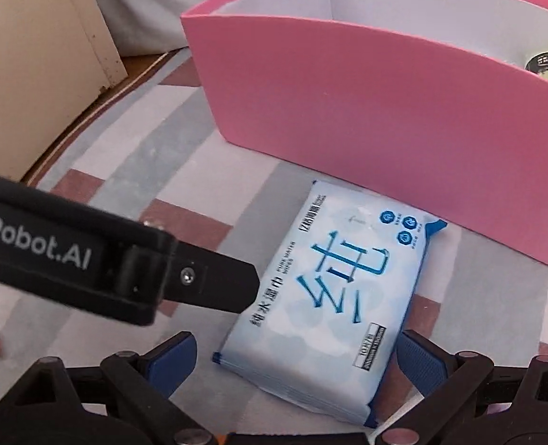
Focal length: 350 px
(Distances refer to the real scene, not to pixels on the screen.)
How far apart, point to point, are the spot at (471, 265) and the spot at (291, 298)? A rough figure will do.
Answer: 11 cm or so.
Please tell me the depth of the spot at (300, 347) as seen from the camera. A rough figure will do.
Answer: Roughly 15 cm.
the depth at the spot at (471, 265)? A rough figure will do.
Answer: Close to 18 cm.
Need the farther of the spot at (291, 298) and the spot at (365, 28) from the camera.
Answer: Farther: the spot at (291, 298)
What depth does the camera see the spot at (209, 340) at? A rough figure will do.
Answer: 18 cm.
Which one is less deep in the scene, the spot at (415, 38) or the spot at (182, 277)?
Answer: The spot at (182, 277) is nearer.
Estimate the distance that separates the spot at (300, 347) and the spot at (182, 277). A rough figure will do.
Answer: Just about 7 cm.
